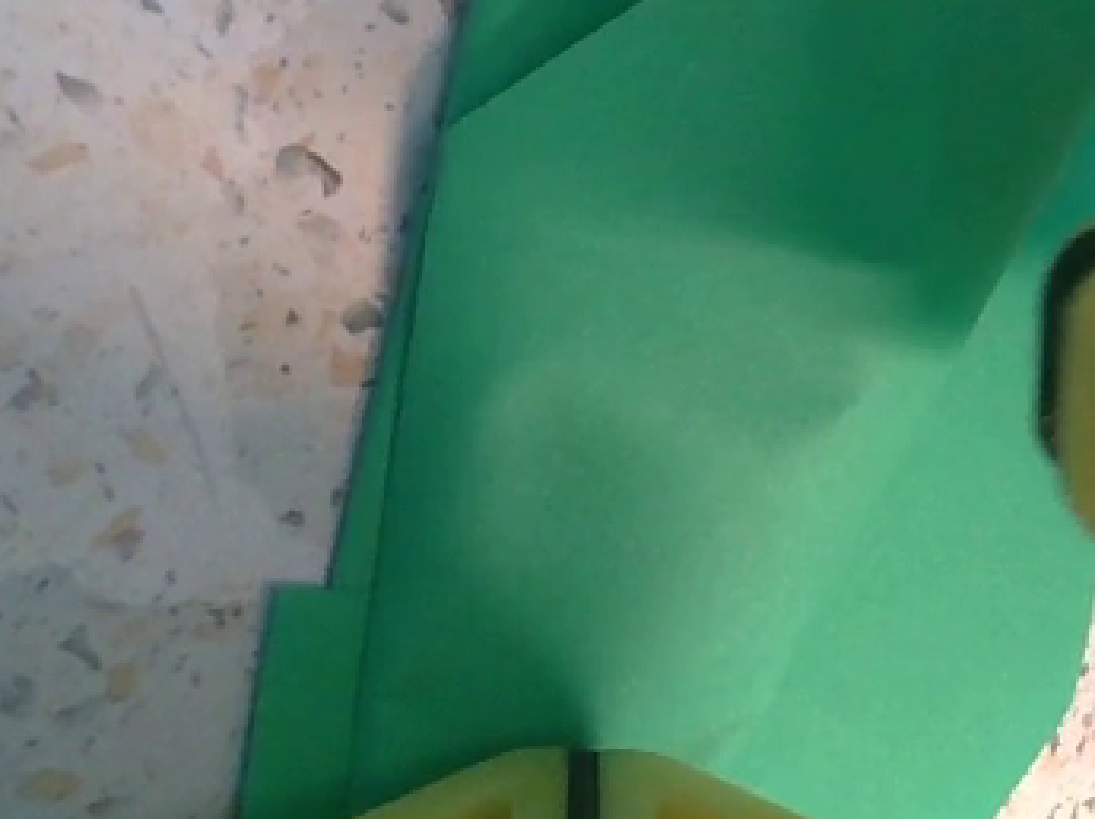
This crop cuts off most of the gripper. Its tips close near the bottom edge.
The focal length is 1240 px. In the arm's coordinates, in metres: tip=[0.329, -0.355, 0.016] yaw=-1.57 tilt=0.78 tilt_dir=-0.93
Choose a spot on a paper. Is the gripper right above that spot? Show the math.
Paper: at (760, 306)
Spot straight below the gripper: (549, 798)
Gap right in the picture ≈ 0.010 m
Gap up in the picture ≈ 0.039 m
Picture right, in the arm's axes = (cos(yaw), sin(yaw)) = (cos(-1.57), sin(-1.57)) = (0.001, -1.000)
Picture up, in the arm's axes = (-sin(yaw), cos(yaw)) = (1.000, 0.001)
Move = gap right × picture right + gap up × picture up = 0.010 × (0.001, -1.000) + 0.039 × (1.000, 0.001) = (0.039, -0.010) m
Target = tip + move = (0.329, -0.355) + (0.039, -0.010) = (0.368, -0.365) m
Distance to move = √(0.039² + (-0.010)²) = 0.040 m
Lined up (within 0.02 m)? 0.040 ≥ 0.02, so no
